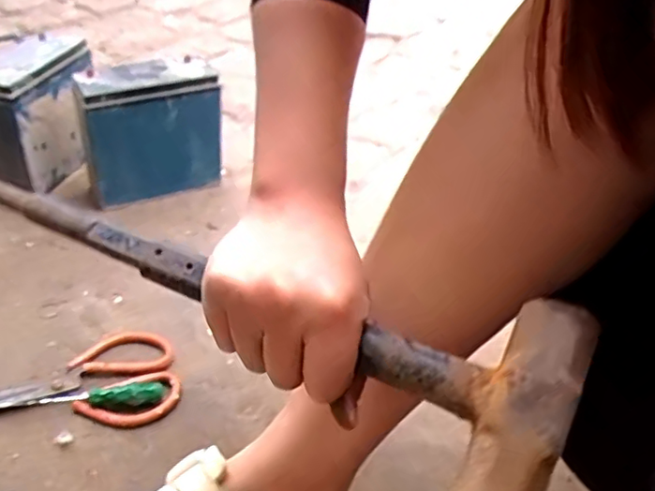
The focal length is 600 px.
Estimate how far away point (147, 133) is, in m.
0.781
